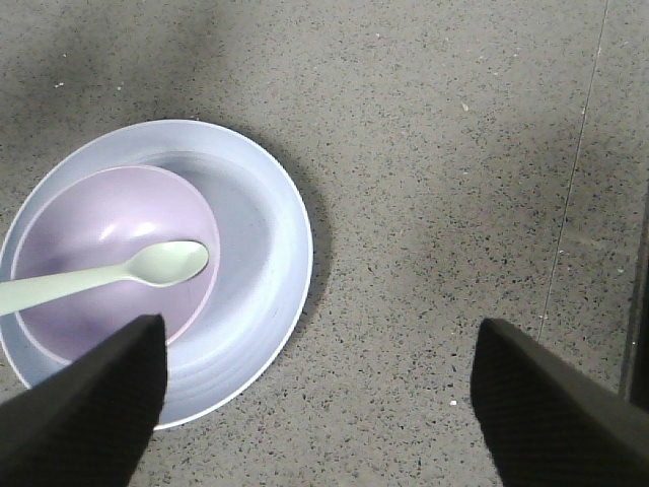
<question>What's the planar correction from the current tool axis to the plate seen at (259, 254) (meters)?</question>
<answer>left 0.05 meters / down 0.08 meters</answer>
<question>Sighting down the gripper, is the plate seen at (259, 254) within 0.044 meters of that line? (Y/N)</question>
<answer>N</answer>
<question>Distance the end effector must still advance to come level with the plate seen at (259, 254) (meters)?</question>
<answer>0.24 meters</answer>
